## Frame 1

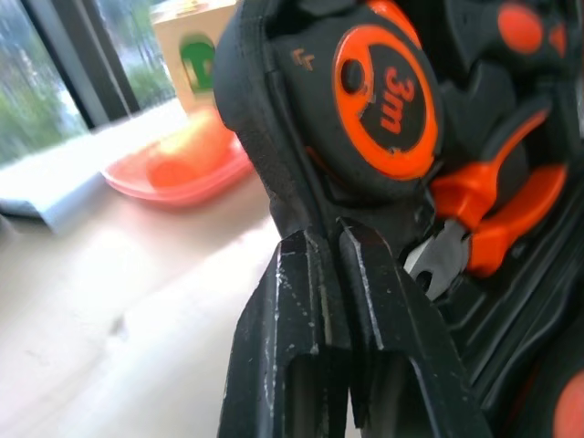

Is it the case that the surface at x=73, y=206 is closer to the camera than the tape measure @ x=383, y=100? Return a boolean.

False

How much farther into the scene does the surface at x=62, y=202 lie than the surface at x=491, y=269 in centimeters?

15.0 centimeters.

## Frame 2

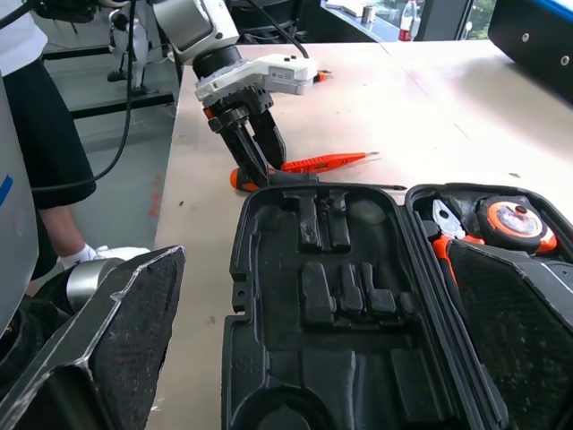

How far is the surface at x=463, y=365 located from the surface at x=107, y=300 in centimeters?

21.5 centimeters.

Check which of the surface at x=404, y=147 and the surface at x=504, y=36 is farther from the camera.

The surface at x=504, y=36.

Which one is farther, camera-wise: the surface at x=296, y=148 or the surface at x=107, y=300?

The surface at x=296, y=148.

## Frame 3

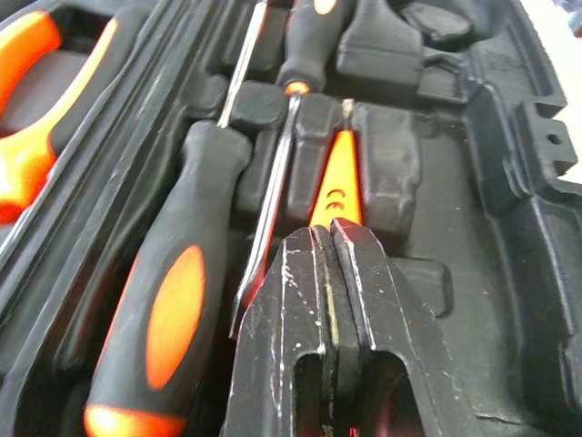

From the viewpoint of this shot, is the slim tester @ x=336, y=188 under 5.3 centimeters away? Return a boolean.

False

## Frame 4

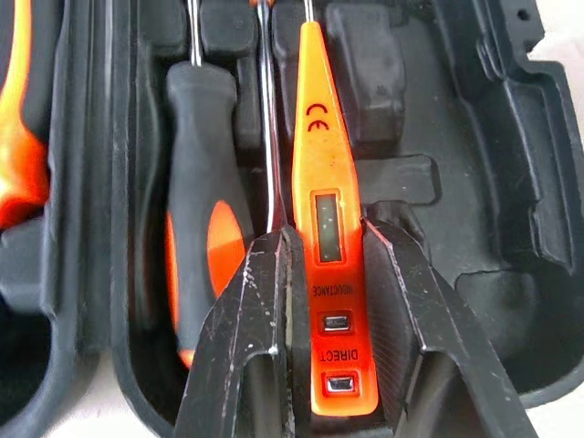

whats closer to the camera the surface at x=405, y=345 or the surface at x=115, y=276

The surface at x=405, y=345.

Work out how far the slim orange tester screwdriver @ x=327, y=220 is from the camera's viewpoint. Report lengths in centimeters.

9.5 centimeters.

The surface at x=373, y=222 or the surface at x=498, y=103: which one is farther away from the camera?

The surface at x=498, y=103.

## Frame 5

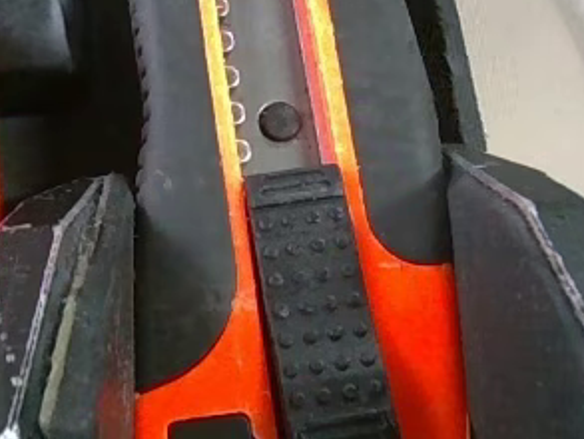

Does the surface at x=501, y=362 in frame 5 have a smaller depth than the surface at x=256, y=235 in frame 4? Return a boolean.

True

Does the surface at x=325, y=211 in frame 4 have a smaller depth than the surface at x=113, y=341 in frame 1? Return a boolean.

True

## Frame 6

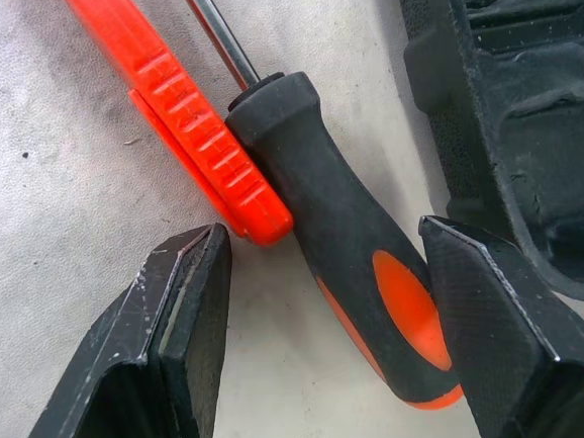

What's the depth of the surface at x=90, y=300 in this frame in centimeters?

9.1 centimeters.

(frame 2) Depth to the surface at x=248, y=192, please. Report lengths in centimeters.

36.2 centimeters.

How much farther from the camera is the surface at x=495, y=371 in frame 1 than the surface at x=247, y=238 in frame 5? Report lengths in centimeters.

2.8 centimeters.

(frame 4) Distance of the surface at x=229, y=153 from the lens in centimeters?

10.4 centimeters.

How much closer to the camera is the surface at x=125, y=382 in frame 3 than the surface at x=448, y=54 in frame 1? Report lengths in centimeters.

5.2 centimeters.

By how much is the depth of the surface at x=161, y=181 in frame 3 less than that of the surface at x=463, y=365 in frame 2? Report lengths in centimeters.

10.6 centimeters.

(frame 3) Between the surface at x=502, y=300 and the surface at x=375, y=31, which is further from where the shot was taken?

The surface at x=375, y=31.

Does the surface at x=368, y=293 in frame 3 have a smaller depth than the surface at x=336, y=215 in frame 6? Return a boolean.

True

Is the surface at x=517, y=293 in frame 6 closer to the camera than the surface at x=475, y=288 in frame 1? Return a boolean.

True

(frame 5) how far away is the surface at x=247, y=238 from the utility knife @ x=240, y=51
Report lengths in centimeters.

2.6 centimeters.

